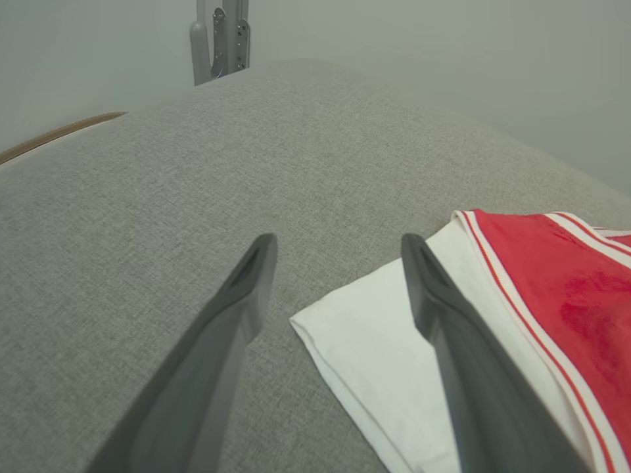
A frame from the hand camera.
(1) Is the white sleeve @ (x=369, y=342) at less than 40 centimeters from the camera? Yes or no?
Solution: yes
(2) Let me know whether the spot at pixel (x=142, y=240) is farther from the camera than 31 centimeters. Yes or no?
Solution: no
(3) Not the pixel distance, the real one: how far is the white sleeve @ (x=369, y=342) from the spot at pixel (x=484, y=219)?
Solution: Approximately 11.5 centimeters.
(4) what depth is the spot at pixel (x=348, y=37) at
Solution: Roughly 66.6 centimeters.
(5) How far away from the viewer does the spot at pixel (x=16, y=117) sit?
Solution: The depth is 45.7 centimeters.
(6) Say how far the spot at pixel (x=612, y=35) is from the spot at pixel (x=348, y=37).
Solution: They're about 46.5 centimeters apart.
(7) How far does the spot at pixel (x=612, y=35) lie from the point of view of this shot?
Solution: Estimated at 45.4 centimeters.
